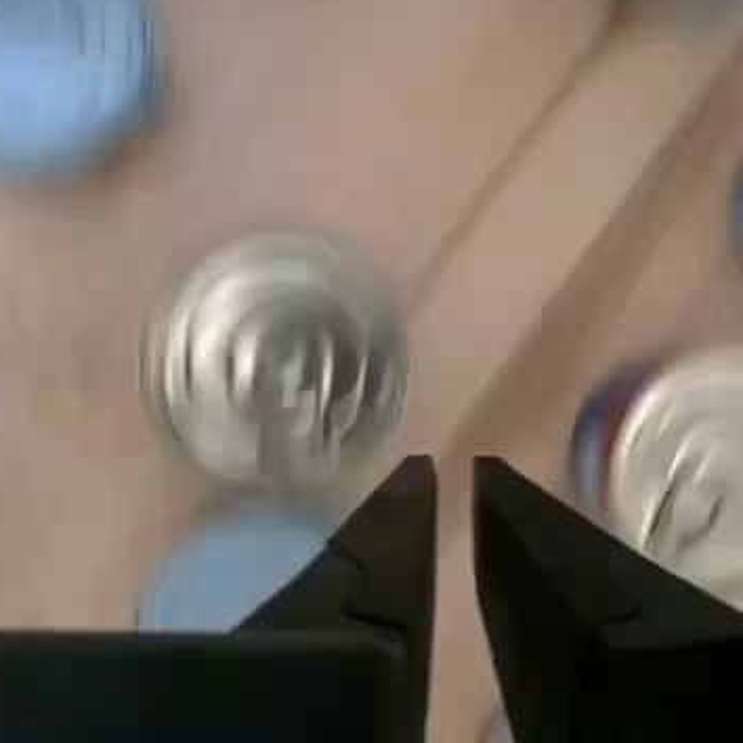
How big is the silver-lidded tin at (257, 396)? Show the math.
Real size ≈ 8.3 cm
Edges: (207, 473), (350, 256)
Size in the image = √((350 − 207)² + (473 − 256)²) = 260 px
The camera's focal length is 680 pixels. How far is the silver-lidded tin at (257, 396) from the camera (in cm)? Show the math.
Distance = focal length × real size / size in the image = 680 × 8.3 / 260 = 21.7 cm
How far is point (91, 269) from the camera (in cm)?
24.7
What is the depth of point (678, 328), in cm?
27.6
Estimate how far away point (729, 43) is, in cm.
26.9
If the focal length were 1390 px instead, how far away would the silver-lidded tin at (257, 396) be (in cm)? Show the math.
Distance = focal length × real size / size in the image = 1390 × 8.3 / 260 = 44.4 cm
